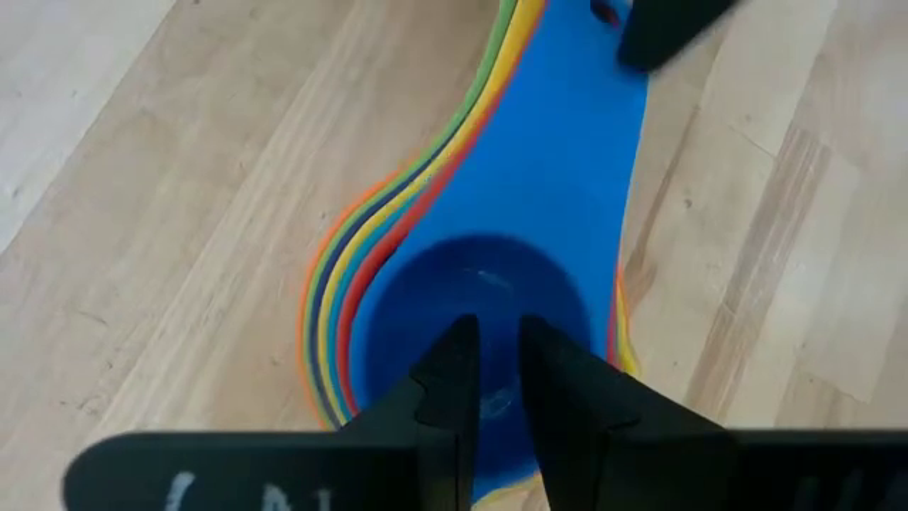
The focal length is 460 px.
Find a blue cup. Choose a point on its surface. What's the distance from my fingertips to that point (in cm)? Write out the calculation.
Where the fingertips would meet: at (500, 340), depth ≈ 11.0 cm
Blue cup: at (490, 304), depth ≈ 10.5 cm
Forward = object depth − fingertip depth = 10.5 − 11.0 = -0.5 cm
Right of the fingertips ≈ -0.3 cm
Down from the fingertips ≈ -0.9 cm
Total distance = √(forward² + right² + down²) = √((-0.5)² + (-0.3)² + (-0.9)²) = 1.1 cm
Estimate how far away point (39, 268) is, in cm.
13.8
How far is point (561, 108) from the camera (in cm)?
11.0
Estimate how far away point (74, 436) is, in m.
0.14
